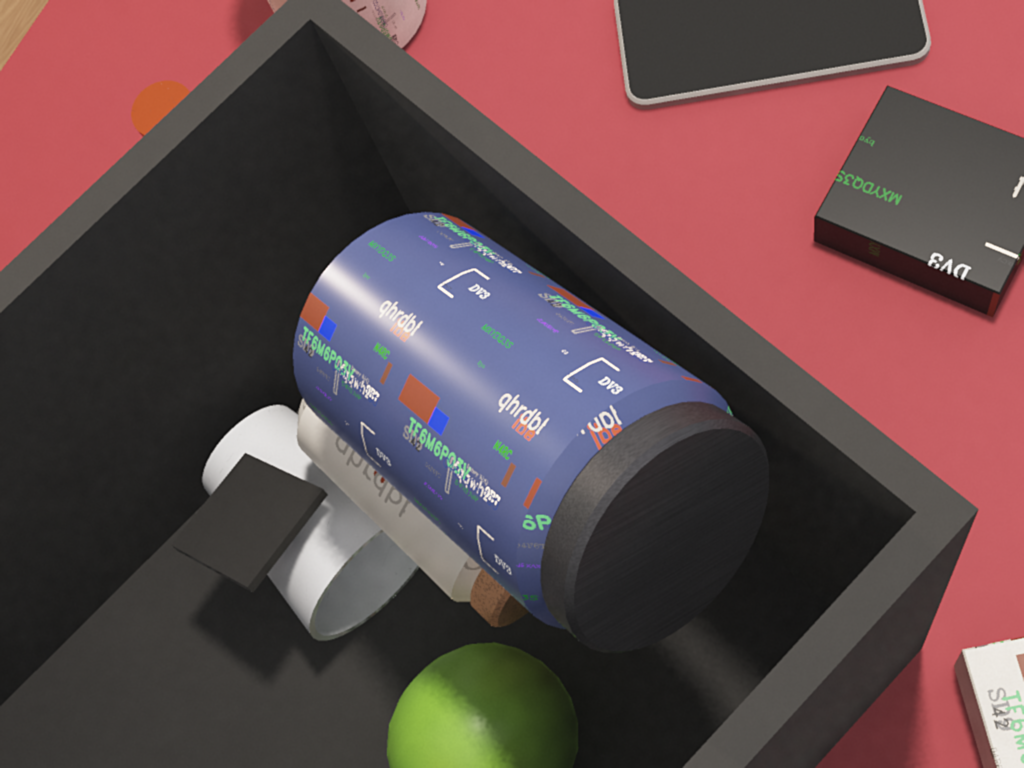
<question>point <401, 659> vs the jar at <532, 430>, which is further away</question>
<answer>Point <401, 659>.</answer>
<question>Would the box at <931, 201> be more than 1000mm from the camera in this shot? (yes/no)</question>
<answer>No.</answer>
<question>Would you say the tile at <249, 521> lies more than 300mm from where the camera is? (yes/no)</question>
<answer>Yes.</answer>
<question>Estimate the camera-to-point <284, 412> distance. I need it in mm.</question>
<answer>It's roughly 682mm from the lens.</answer>
